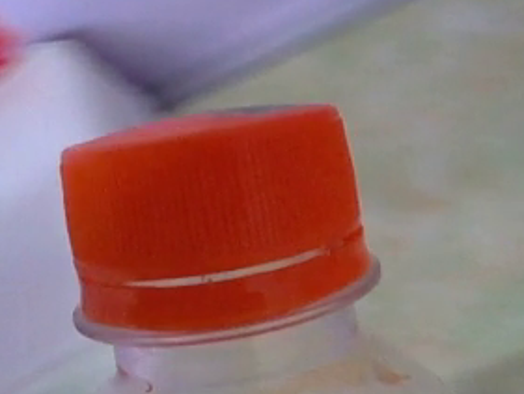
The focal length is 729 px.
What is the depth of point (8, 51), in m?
0.515
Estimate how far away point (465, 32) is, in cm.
44.0
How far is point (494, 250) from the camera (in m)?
0.396
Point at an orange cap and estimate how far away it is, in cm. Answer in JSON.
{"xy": [213, 227], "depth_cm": 6.8}
